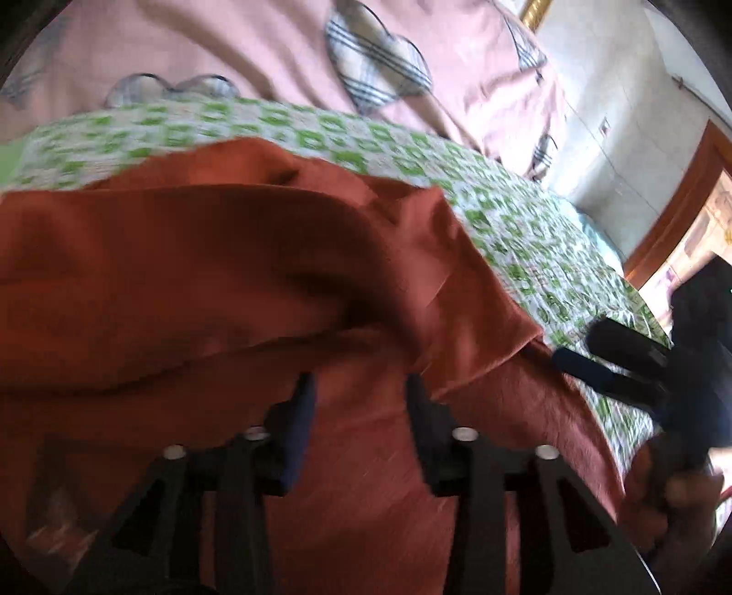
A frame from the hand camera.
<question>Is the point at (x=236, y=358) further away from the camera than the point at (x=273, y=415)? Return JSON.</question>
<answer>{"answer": true}</answer>
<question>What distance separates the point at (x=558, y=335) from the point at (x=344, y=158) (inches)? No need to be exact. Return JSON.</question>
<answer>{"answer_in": 12}</answer>
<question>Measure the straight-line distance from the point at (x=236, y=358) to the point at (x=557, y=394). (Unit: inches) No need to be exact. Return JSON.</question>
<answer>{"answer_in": 10}</answer>
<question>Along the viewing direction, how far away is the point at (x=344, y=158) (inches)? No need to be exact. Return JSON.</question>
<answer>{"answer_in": 12}</answer>
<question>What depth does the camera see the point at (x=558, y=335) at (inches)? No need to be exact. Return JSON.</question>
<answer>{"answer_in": 10}</answer>
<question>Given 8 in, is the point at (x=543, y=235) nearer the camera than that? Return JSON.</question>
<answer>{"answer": false}</answer>
